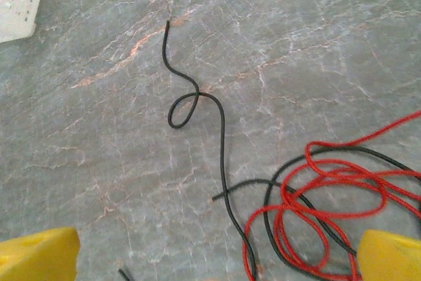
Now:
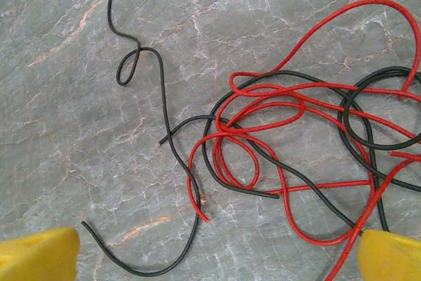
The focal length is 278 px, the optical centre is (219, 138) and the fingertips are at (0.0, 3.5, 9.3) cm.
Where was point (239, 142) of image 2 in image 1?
[307, 219]
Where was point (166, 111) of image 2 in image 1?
[223, 165]
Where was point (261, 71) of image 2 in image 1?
[333, 140]
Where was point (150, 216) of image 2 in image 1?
[196, 277]
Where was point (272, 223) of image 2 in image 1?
out of view
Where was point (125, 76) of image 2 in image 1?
[178, 119]
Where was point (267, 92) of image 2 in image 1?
[344, 171]
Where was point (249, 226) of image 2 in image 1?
out of view
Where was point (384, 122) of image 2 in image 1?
out of view
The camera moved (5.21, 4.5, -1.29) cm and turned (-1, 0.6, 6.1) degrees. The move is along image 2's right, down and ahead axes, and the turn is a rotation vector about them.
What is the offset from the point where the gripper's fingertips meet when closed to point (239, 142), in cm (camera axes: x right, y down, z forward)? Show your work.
Same point in image 1: (307, 219)
Lens distortion: small
Corrected for the turn = (307, 219) rotated by (1, -0.6, -6.1) degrees = (311, 204)
Disparity in x = 311 - 239 = 72 px
Pixels from centre = 311 - 219 = 92 px
Depth = (focal length * move right - pixels from centre * move ahead) / disparity = (278 * 5.21 - 92 * (-1.29)) / 72 = (1448.38 - (-118.68)) / 72 = 1567.06 / 72 = 21.8 cm
Right of the camera = (x - centre x) * depth / focal length = (239 - 219) * 21.8 / 278 = 1.6 cm
Down from the camera = (y - centre y) * depth / focal length = (142 - 138) * 21.8 / 278 = 0.3 cm
Offset = (right, down, depth) - fingertips = (1.6, 0.3, 21.8) - (0.0, 3.5, 9.3) = (1.6, -3.2, 12.5) cm
Between the fingers? no
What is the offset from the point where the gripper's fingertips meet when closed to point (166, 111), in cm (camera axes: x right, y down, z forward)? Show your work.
Same point in image 1: (223, 165)
Lens distortion: small
Corrected for the turn = (223, 165) rotated by (1, -0.6, -6.1) degrees = (223, 160)
Disparity in x = 223 - 166 = 57 px
Pixels from centre = 223 - 219 = 4 px
Depth = (focal length * move right - pixels from centre * move ahead) / disparity = (278 * 5.21 - 4 * (-1.29)) / 57 = (1448.38 - (-5.16)) / 57 = 1453.54 / 57 = 25.5 cm
Right of the camera = (x - centre x) * depth / focal length = (166 - 219) * 25.5 / 278 = -4.9 cm
Down from the camera = (y - centre y) * depth / focal length = (111 - 138) * 25.5 / 278 = -2.5 cm
Offset = (right, down, depth) - fingertips = (-4.9, -2.5, 25.5) - (0.0, 3.5, 9.3) = (-4.9, -6.0, 16.2) cm
Between the fingers? no
